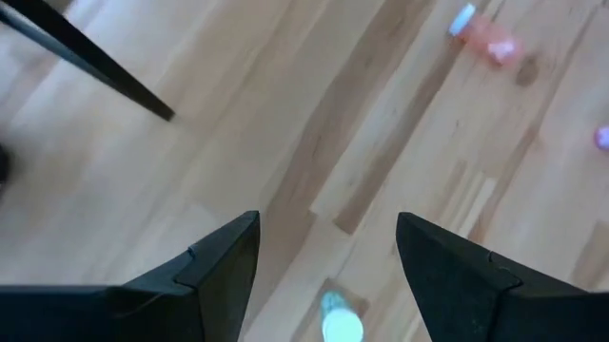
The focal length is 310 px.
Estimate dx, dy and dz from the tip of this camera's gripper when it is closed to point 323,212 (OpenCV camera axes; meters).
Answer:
(0.004, 0.014, 0.160)

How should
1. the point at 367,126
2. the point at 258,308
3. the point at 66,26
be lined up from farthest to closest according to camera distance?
the point at 367,126 > the point at 258,308 > the point at 66,26

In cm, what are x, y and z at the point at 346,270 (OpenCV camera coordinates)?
(3.4, 8.3, 26.5)

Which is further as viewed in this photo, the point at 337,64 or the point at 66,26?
the point at 337,64

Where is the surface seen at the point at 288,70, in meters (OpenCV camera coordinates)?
(-0.017, -0.095, 0.283)

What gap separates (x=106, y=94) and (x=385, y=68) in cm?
25.6

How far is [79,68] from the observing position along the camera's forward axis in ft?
0.904

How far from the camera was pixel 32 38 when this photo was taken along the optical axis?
0.275 meters

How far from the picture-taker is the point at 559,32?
0.295 metres

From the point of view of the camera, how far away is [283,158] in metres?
0.274

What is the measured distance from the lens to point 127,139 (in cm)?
27.1

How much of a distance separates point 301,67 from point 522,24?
0.220 meters

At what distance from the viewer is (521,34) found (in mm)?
294

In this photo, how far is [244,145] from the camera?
10.79 inches

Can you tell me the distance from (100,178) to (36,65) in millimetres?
121

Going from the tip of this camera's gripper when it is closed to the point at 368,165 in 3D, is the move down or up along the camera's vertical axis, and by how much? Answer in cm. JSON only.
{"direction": "up", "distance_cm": 2.6}

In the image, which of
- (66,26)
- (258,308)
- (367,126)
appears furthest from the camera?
(367,126)

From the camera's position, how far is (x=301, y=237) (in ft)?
0.876

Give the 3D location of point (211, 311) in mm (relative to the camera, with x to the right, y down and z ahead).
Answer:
(-20, 29, 64)

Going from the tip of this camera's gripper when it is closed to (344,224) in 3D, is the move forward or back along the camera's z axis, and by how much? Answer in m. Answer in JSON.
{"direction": "forward", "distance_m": 0.160}

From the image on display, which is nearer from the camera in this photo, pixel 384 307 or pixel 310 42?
pixel 384 307

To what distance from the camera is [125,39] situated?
0.923 ft

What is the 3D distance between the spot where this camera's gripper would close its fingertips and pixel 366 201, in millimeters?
168

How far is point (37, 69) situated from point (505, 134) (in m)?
0.431

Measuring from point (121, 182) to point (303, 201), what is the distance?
0.523 feet

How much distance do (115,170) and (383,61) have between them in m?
0.260
